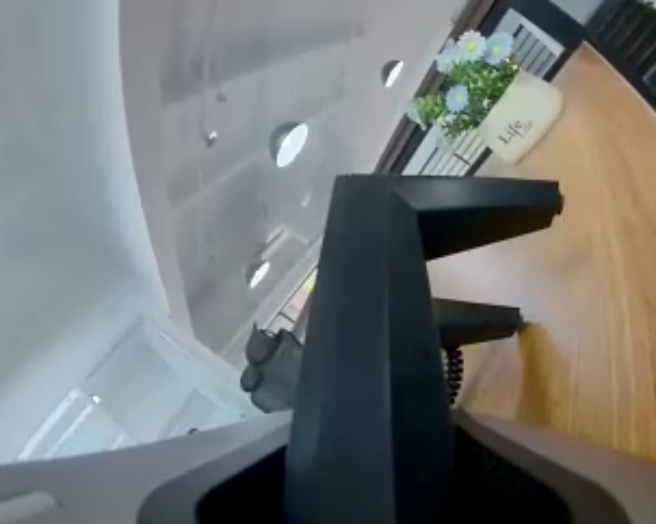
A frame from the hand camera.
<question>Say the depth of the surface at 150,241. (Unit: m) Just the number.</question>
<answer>2.228</answer>
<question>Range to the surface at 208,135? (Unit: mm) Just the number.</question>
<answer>3512</answer>
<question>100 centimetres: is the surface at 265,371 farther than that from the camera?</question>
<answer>Yes.</answer>
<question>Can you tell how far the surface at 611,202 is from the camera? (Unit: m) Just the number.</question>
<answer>0.153</answer>
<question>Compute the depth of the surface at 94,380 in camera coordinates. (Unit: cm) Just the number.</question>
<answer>296.9</answer>
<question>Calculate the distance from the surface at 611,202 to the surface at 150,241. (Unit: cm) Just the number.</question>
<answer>251.7</answer>
